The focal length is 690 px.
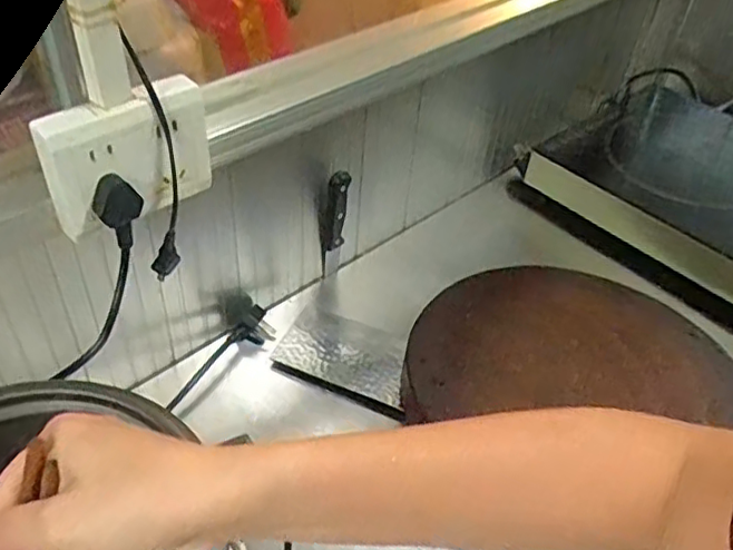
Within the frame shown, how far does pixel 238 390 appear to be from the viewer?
0.722 m

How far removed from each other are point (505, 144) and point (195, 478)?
0.787 m

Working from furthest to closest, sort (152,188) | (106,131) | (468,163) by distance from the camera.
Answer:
(468,163), (152,188), (106,131)

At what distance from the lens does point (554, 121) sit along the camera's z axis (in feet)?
3.252

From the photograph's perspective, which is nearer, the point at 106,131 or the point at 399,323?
the point at 106,131

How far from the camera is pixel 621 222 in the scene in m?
0.881

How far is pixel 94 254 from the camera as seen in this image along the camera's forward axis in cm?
57.3

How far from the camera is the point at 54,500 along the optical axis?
11.08 inches

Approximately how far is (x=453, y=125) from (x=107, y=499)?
79.2 centimetres

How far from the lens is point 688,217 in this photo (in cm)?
89.7

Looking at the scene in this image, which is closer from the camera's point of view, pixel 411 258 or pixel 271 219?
pixel 271 219

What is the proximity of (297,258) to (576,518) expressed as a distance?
0.530 metres

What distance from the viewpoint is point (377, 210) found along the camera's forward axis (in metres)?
0.856

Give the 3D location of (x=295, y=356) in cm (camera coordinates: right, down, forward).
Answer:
(-7.6, 8.8, 74.2)

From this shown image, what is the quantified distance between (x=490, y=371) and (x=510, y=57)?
1.412ft

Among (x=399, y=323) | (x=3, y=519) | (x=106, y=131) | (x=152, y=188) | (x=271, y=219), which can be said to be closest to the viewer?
(x=3, y=519)

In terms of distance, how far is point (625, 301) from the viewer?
0.757 metres

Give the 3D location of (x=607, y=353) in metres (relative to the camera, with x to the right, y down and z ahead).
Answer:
(0.247, 0.080, 0.707)

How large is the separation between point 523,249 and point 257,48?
0.998 meters

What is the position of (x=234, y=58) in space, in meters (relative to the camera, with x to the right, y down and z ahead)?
(-0.320, -0.526, 1.675)

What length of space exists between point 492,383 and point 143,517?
44.8 centimetres

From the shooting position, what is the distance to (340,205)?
29.41 inches

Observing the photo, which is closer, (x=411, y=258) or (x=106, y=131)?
(x=106, y=131)
